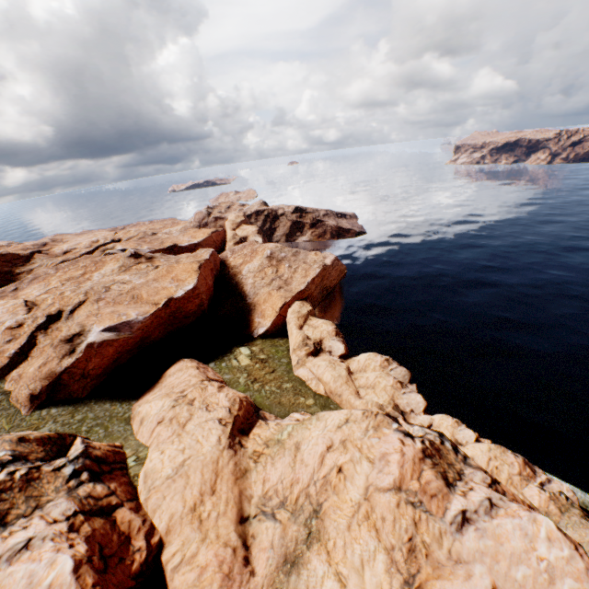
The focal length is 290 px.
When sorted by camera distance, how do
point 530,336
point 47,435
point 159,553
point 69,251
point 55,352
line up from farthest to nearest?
point 69,251
point 530,336
point 55,352
point 47,435
point 159,553

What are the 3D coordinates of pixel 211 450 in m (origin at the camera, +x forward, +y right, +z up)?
(23.12, -6.54, -12.25)

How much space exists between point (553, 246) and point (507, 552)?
72668 millimetres

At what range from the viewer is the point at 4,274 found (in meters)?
59.6

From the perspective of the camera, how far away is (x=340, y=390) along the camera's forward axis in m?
32.3

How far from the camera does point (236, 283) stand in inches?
2304

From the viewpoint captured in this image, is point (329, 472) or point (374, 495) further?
point (329, 472)

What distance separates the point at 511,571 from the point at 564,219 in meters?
95.4

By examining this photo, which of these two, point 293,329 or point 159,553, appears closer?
point 159,553

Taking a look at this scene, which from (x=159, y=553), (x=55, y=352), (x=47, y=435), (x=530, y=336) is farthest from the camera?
(x=530, y=336)

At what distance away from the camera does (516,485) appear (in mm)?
22031

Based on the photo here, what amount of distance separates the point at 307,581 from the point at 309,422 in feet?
30.9

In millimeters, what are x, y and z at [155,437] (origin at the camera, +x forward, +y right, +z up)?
(25203, -11853, -12247)

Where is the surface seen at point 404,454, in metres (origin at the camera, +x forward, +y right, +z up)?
(19.50, 7.28, -10.57)

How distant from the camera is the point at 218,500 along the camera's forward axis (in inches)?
786

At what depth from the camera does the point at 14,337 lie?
35.8 metres

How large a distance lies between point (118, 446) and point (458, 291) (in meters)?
55.5

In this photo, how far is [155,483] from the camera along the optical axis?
67.8 ft

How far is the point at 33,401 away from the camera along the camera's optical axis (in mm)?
29125

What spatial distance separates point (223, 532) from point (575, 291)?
206ft

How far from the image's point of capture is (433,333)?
4447 centimetres

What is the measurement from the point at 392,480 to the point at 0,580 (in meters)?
20.8

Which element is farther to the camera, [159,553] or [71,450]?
[71,450]
